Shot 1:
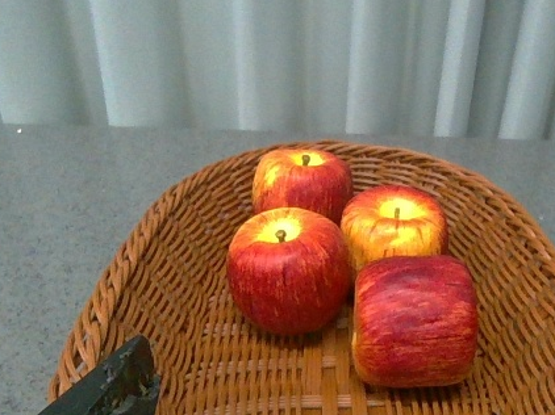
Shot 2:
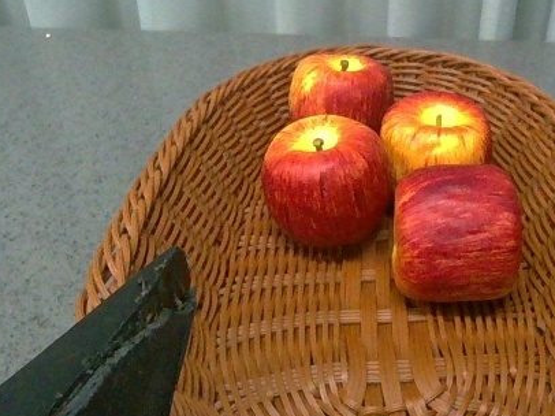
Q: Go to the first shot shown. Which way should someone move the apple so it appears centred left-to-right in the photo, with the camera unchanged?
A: left
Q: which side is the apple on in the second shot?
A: right
